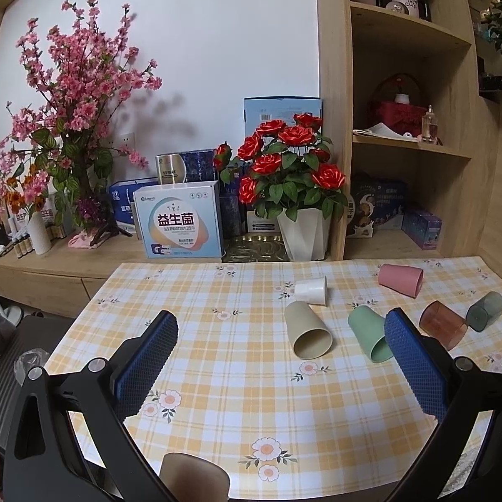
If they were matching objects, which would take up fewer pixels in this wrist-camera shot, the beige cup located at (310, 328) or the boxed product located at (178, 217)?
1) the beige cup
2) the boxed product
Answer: 2) the boxed product
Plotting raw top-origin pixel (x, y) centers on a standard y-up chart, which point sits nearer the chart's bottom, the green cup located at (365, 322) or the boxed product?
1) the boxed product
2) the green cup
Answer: 1) the boxed product
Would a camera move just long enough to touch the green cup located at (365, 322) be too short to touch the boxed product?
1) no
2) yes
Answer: 2) yes
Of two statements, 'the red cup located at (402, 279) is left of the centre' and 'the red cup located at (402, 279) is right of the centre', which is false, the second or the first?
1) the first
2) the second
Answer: 1) the first
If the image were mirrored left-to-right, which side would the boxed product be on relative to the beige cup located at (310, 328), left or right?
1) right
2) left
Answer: 1) right
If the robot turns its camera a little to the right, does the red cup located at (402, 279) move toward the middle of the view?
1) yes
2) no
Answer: 1) yes
